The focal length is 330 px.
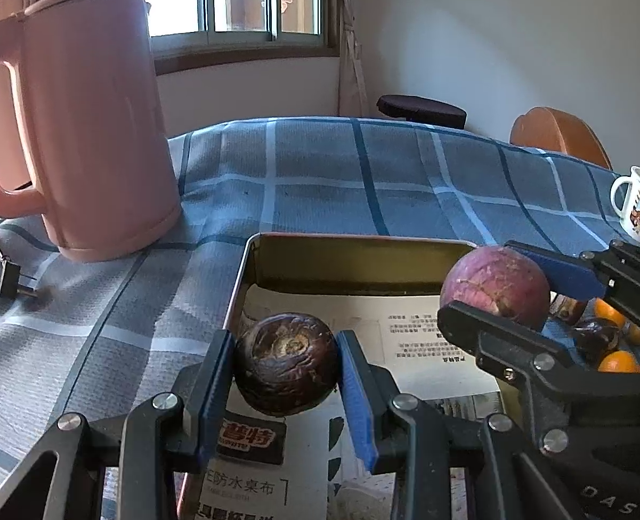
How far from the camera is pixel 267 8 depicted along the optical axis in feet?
4.58

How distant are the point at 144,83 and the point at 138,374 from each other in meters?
0.22

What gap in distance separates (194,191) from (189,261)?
0.12 m

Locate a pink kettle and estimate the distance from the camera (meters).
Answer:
(87, 122), 0.181 meters

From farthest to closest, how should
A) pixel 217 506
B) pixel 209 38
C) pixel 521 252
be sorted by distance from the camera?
pixel 209 38 > pixel 521 252 > pixel 217 506

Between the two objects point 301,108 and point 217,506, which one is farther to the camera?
point 301,108

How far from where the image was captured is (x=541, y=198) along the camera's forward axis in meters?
0.38

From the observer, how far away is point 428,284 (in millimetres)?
223

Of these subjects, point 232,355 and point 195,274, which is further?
point 195,274

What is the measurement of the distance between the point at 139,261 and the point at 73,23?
0.651ft

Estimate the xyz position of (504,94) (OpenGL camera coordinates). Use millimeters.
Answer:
(1429, 1214, -1954)

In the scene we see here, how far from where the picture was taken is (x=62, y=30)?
12.9cm

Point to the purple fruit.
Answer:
(494, 284)

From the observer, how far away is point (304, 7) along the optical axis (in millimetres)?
1727

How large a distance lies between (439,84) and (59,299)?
8.725ft

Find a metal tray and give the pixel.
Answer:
(358, 243)

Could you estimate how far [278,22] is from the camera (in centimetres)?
146.2

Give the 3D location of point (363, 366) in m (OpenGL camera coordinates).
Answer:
(0.014, -0.033, -0.097)

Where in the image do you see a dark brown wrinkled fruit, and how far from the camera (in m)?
[285,363], 0.103 m

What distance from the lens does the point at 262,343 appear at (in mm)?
110

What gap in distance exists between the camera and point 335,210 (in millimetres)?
314
